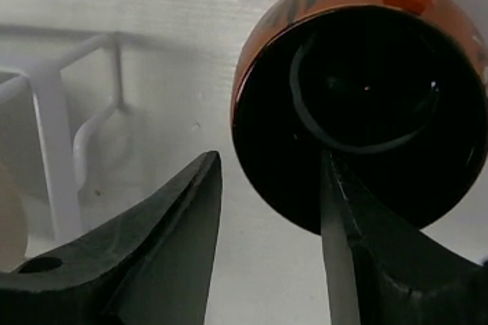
Input: What is the Euclidean distance from the gripper fingertips to the small red-orange ceramic mug at 360,96, in centimetres? Roughly is fine.
Output: 6 cm
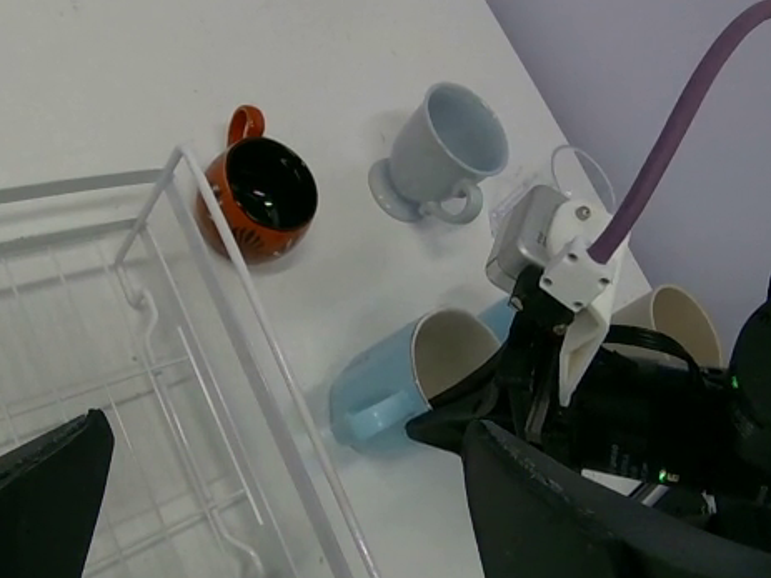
Input: What is the Euclidean distance from the gripper fingertips to the red mug at 260,200, in centimetres? Roughly is fine.
Output: 36 cm
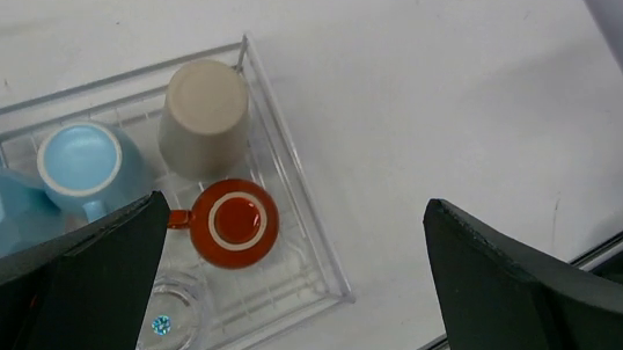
Input: What is the Euclidean distance from the gripper fingertips to the beige cup at 204,115, in centimetres? Roughly is fine.
Output: 21 cm
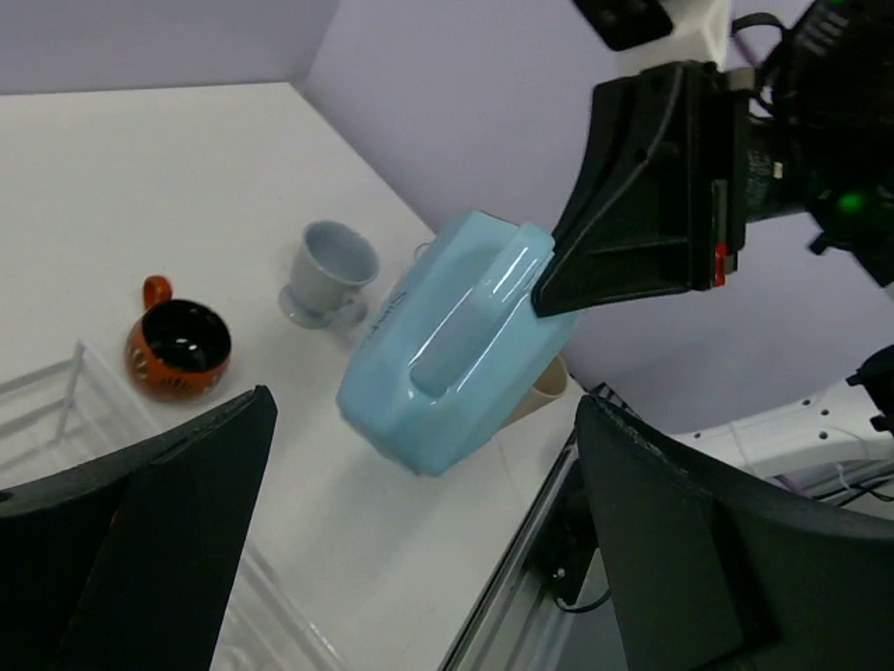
Input: What is the Euclidean distance from the gripper fingertips to the held mug at 447,343, in centimetres? Roughly is fine.
Output: 7 cm
